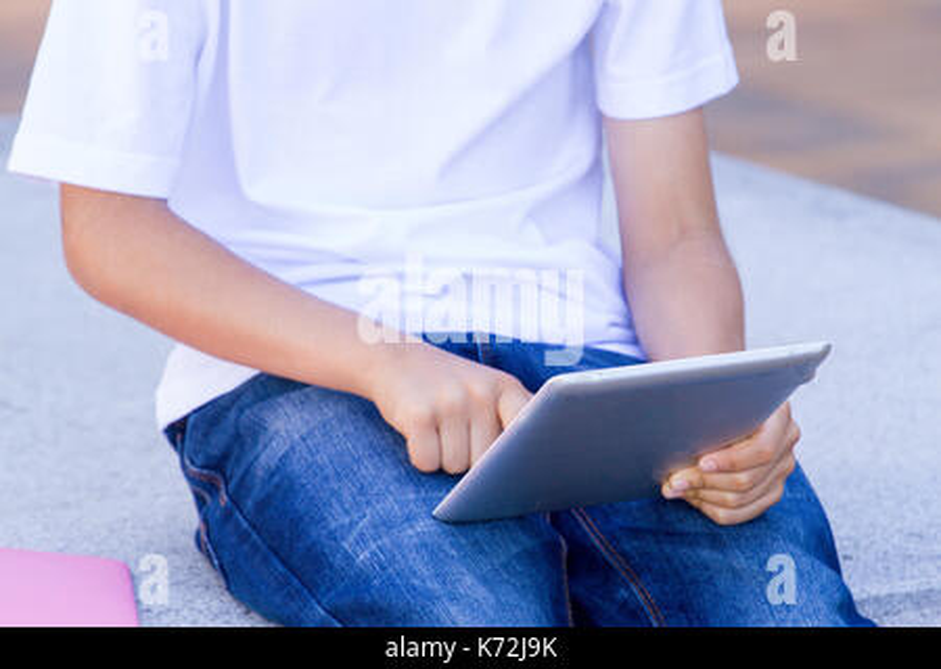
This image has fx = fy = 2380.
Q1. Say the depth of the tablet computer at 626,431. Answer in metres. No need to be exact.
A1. Roughly 1.41 m.

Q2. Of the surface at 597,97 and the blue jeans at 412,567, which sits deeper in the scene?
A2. The surface at 597,97.

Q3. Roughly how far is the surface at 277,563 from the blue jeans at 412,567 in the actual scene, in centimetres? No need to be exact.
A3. Roughly 13 cm.

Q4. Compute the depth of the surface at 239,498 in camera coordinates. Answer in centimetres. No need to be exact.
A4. Roughly 156 cm.

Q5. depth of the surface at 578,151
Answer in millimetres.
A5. Roughly 1697 mm.

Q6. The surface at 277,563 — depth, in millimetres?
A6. Roughly 1529 mm.

